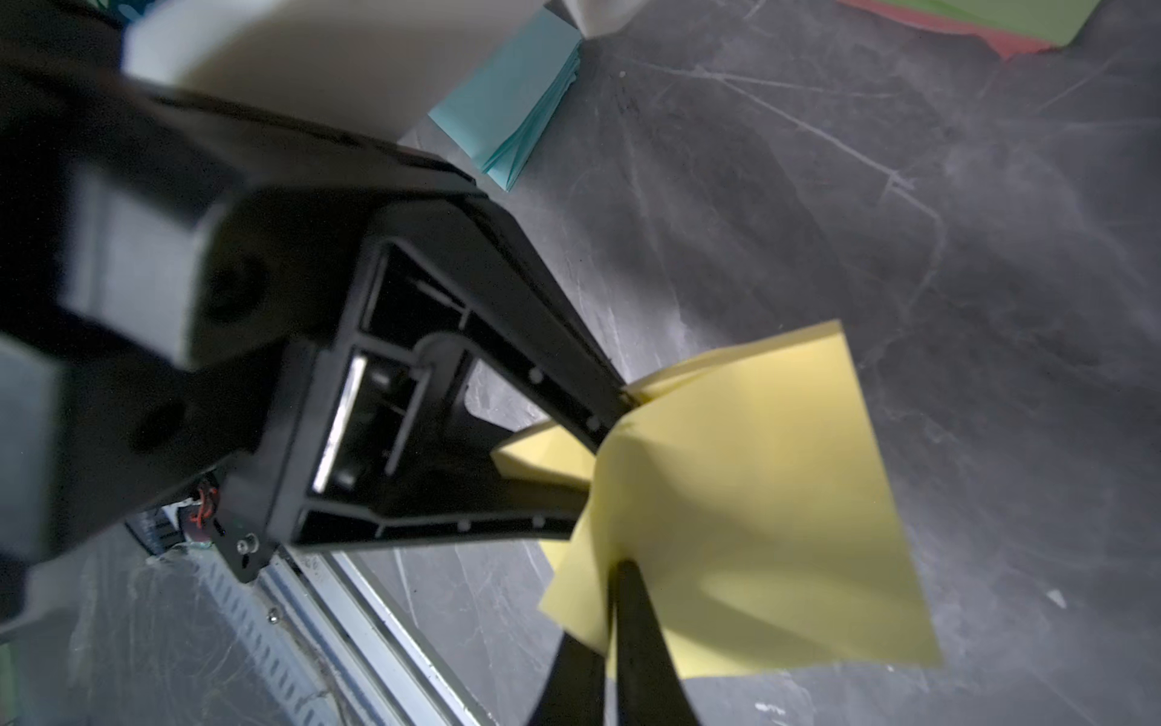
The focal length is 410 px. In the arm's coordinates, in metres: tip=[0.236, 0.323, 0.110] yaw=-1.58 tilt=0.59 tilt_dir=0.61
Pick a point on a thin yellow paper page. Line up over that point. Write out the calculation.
Thin yellow paper page: pixel (744, 492)
Going straight down, the gripper lands at: (679, 475)
Offset right in the image ~ 0.032 m
Offset up in the image ~ 0.024 m, after correcting for the viewing angle (in raw pixels, the point is below the landing spot)
Image right, in the arm's axes = (cos(yaw), sin(yaw)) = (cos(-1.58), sin(-1.58)) = (-0.009, -1.000)
Image up, in the arm's axes = (-sin(yaw), cos(yaw)) = (1.000, -0.009)
Move = offset right * image right + offset up * image up = 0.032 * (-0.009, -1.000) + 0.024 * (1.000, -0.009) = (0.024, -0.032) m
New position = tip + move = (0.236, 0.323) + (0.024, -0.032) = (0.260, 0.291) m
Distance to move = sqrt(0.024**2 + (-0.032)**2) = 0.040 m
Lined up before the move (within 0.02 m)? 0.040 >= 0.02, so no
